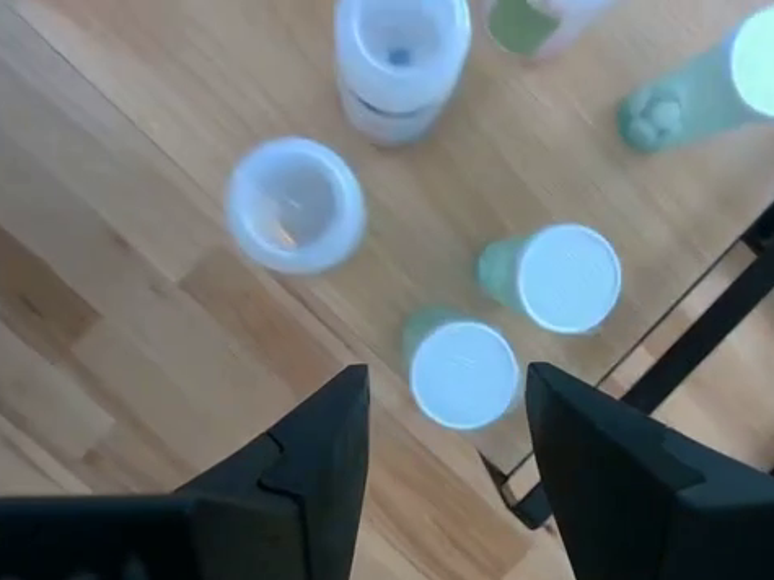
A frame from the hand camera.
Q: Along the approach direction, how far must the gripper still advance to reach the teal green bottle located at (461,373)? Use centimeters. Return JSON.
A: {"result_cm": 1.9}
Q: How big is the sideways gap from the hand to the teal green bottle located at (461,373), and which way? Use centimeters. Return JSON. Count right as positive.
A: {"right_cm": 0.3}
